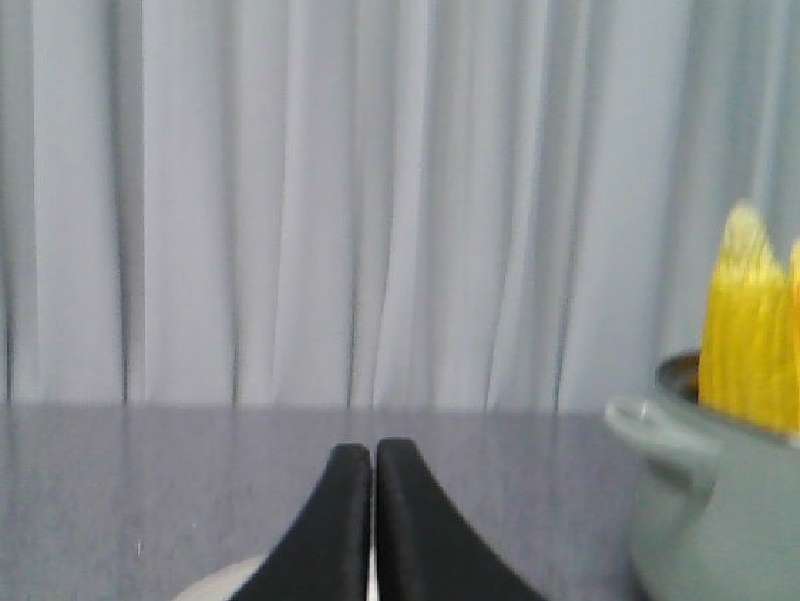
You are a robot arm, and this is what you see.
How far apart are the fingertips and the white plate at <204, 597>? A rough figure will do. 29 cm away.
Can you tell me the distance from the gripper's fingers to the corn at <748, 369>? A rough figure will do. 31 cm away.
